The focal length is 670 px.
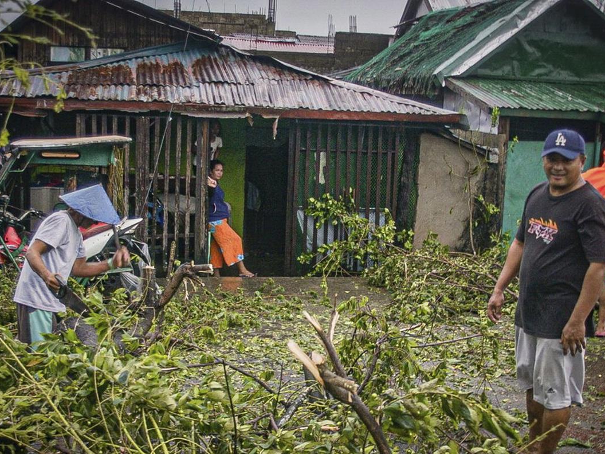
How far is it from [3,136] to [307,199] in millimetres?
8492

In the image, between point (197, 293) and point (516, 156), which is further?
point (516, 156)

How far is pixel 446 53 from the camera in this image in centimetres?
1270

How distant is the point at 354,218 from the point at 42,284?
5.88 metres

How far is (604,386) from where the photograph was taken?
19.4 feet

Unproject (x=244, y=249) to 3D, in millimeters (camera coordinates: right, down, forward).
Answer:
(-1199, 454, 13821)

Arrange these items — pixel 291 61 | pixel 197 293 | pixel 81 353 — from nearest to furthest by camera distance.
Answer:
pixel 81 353 < pixel 197 293 < pixel 291 61

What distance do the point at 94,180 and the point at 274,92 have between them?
308 centimetres

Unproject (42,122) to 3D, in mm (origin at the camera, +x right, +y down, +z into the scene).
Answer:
(-3796, -1519, 9713)

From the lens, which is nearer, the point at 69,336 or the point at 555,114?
the point at 69,336

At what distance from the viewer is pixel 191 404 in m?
3.07

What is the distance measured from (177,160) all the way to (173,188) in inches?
28.3

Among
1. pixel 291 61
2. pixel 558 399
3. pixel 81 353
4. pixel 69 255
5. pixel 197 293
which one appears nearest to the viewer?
pixel 81 353

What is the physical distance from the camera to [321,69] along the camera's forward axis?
71.8 feet

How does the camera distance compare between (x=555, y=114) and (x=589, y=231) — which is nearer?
(x=589, y=231)

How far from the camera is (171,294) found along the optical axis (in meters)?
4.77

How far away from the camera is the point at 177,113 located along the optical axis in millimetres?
9760

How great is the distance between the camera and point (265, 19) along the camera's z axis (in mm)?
27403

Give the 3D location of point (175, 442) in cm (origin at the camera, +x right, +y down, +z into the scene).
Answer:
(-63, 107, 333)

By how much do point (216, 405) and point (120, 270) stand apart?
4905mm

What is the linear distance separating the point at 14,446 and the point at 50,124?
716 centimetres

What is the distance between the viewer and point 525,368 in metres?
4.05

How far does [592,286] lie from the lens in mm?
3704
